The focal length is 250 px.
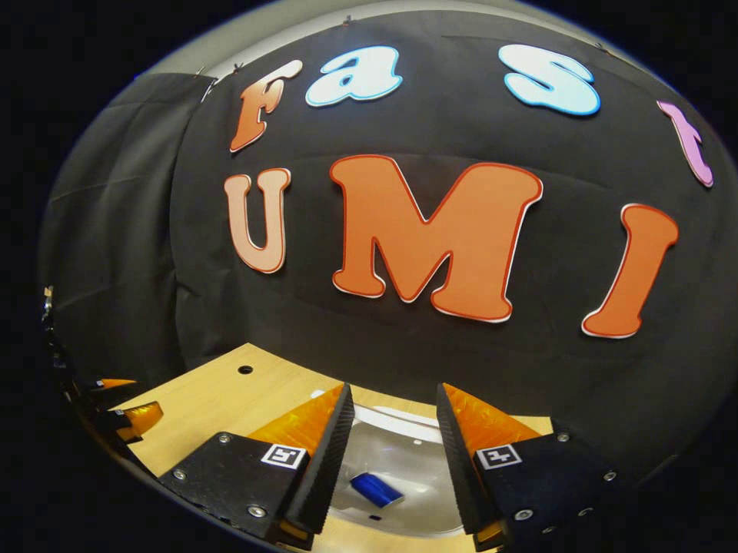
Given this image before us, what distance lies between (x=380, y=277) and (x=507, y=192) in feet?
0.891

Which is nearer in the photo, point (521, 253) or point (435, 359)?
point (521, 253)

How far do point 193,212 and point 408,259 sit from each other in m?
0.706

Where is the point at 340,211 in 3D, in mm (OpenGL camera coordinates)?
(-54, 133, -431)

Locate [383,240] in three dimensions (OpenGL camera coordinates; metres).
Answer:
(0.023, 0.070, -0.410)

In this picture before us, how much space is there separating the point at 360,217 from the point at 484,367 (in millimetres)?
414

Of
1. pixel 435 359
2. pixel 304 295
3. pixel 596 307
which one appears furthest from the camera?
pixel 304 295

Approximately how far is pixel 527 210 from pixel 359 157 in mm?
289

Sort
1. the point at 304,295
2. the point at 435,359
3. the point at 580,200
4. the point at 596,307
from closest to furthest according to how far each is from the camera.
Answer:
the point at 580,200
the point at 596,307
the point at 435,359
the point at 304,295

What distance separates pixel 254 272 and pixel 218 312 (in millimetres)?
278

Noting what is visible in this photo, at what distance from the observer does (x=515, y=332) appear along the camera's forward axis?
37.8cm

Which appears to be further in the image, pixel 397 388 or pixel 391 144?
pixel 397 388

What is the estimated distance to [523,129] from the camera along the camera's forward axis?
0.826ft

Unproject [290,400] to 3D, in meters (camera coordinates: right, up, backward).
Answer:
(-0.230, -0.390, -0.587)

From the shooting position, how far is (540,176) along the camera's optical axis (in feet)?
0.876

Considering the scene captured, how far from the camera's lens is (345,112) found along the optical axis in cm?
36.5

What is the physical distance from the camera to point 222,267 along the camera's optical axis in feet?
2.352

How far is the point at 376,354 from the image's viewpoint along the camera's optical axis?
1.792 ft

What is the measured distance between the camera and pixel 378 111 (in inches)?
13.40

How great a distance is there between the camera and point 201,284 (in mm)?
689

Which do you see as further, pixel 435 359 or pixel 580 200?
pixel 435 359

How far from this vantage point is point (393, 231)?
1.292ft

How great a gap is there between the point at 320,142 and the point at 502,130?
1.076ft
